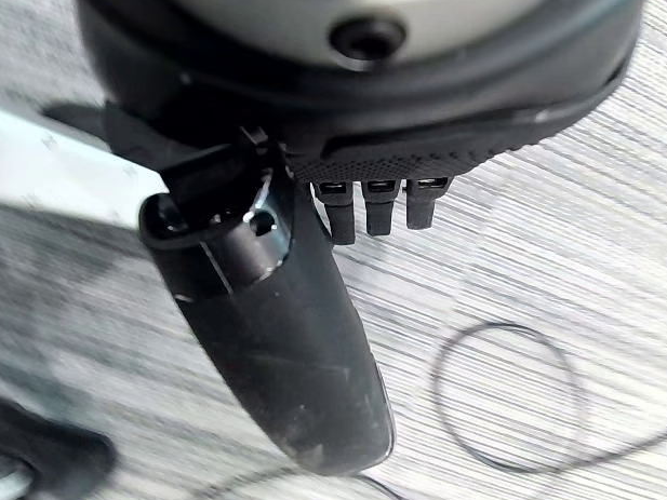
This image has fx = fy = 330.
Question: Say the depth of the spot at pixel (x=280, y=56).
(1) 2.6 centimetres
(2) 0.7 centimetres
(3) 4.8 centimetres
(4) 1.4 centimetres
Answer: 3

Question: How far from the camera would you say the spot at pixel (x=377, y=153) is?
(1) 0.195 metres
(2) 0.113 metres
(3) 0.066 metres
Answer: 3

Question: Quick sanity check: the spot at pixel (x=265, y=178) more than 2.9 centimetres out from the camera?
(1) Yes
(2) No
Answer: 1

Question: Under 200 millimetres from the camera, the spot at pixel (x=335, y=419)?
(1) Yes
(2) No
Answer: 1

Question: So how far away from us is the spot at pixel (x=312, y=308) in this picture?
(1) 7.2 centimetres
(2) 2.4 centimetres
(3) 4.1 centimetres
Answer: 1

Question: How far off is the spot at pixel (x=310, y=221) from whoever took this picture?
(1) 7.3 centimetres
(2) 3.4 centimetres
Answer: 1

